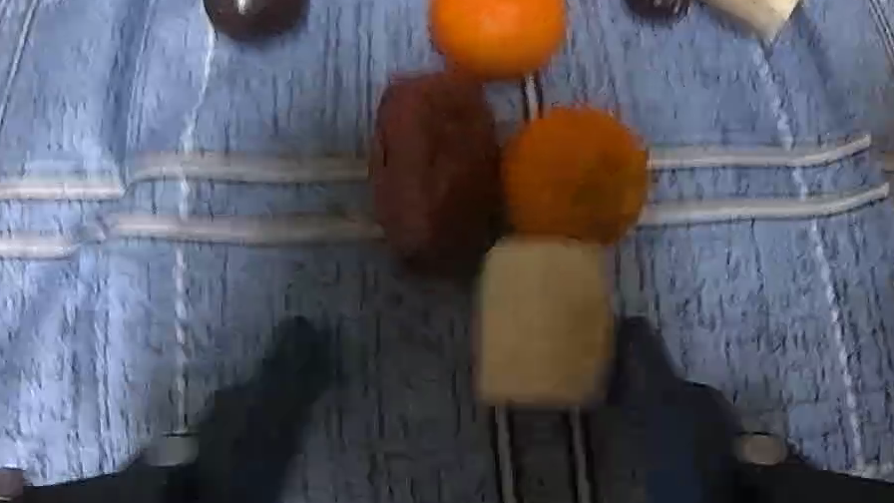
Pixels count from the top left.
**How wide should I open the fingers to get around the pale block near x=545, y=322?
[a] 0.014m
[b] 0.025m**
b

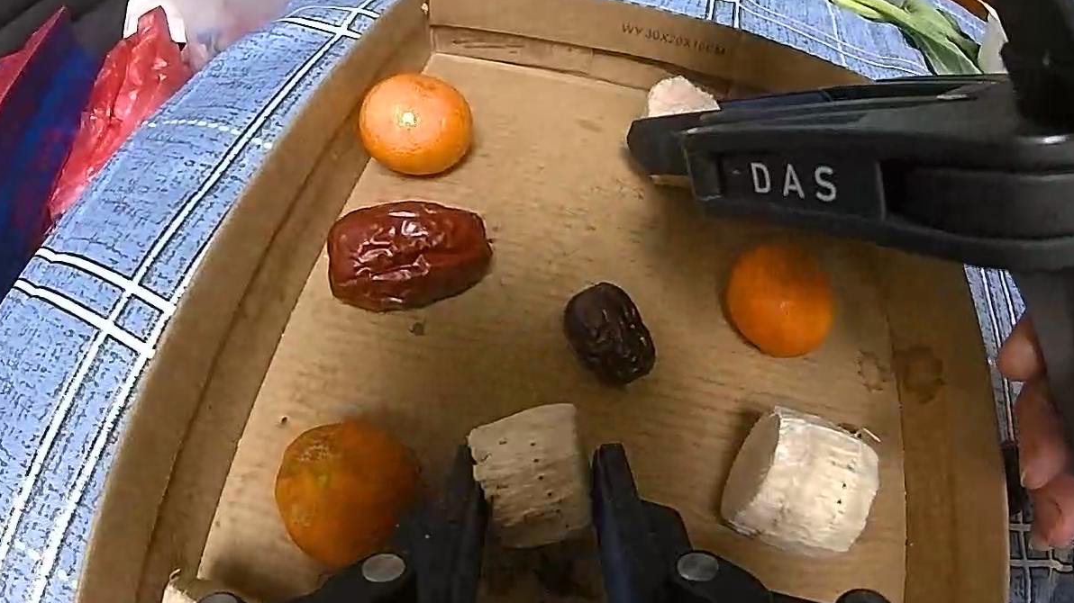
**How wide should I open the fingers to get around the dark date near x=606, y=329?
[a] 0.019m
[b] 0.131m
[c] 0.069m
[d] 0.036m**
a

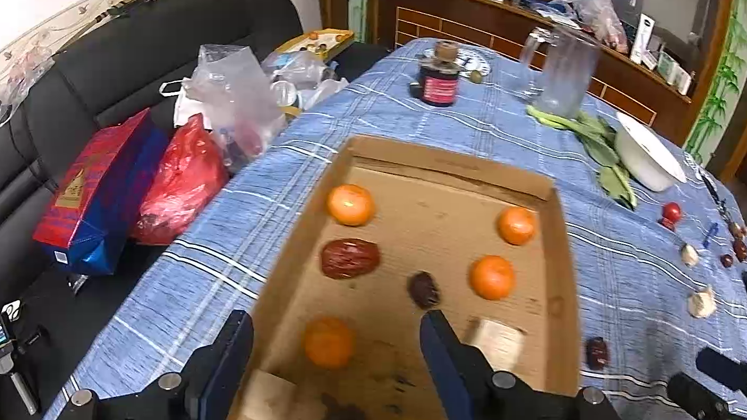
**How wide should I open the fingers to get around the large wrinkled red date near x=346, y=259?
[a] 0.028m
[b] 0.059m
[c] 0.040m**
a

